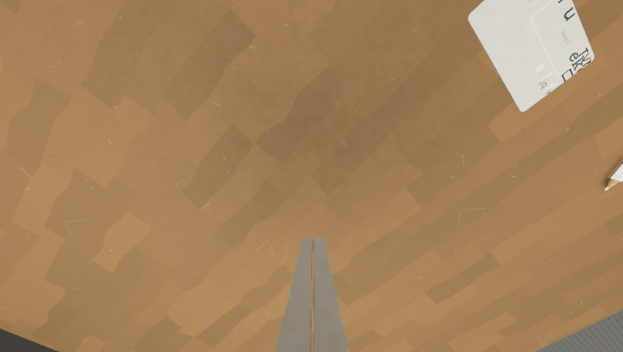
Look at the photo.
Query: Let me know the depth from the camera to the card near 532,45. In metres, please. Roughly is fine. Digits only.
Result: 0.15
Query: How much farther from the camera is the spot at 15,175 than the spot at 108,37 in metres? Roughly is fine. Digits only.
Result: 0.04
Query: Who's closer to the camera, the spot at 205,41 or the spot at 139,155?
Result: spot at 205,41
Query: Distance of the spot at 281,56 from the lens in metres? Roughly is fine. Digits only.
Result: 0.15
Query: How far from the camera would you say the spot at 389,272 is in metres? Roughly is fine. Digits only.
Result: 0.23
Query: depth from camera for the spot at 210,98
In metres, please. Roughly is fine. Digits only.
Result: 0.16
